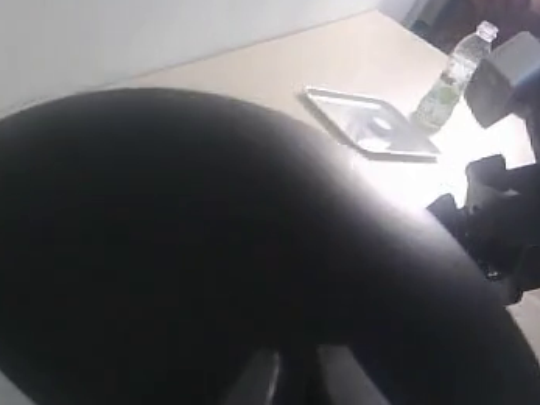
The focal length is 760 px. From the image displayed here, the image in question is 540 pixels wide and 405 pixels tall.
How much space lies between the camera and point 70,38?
912 millimetres

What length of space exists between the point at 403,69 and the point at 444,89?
0.984 ft

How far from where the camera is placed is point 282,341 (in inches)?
5.30

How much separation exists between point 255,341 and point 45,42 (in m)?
0.81

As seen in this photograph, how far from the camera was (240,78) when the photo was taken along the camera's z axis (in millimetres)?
1294

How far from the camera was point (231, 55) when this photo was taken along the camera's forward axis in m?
1.36

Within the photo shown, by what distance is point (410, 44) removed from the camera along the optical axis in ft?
6.70

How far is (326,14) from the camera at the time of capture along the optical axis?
1719 mm

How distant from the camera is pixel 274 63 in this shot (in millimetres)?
1432

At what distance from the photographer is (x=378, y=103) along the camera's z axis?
1.53m

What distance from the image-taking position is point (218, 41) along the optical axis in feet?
4.26

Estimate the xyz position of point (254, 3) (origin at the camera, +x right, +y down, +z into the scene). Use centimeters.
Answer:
(-2.6, -33.8, 132.5)

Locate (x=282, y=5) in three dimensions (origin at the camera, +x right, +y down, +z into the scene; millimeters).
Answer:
(24, -367, 1450)

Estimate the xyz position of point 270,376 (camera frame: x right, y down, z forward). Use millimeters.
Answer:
(0, 23, 102)
